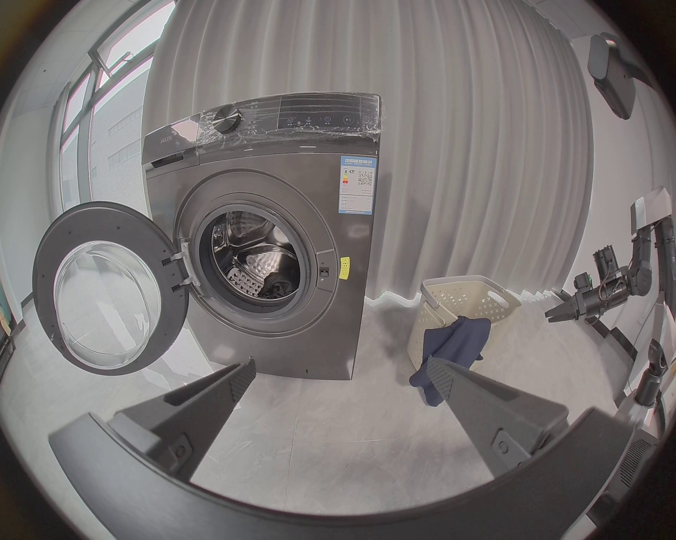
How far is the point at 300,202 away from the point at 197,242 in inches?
11.43

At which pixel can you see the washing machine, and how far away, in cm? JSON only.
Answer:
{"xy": [282, 141], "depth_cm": 28.7}

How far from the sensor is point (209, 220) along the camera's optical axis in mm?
365

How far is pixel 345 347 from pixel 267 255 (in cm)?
47.3

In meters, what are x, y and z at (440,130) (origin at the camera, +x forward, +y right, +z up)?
(0.661, 0.486, 0.659)

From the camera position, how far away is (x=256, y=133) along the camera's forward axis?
27.4 centimetres

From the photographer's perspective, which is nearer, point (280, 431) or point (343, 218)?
point (343, 218)

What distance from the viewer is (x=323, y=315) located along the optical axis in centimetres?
46.8

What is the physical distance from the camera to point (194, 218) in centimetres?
36.7

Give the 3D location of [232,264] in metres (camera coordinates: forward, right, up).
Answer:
(0.707, -0.443, 0.019)

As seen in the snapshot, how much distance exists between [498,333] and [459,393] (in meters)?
0.694

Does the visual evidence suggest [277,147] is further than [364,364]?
No

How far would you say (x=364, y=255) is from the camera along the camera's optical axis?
1.282 feet

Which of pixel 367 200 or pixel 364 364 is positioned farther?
pixel 364 364

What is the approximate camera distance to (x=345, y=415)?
50.7 cm

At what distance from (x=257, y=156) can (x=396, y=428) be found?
0.828 metres

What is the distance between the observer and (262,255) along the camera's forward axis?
0.727 meters

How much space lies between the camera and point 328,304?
453mm
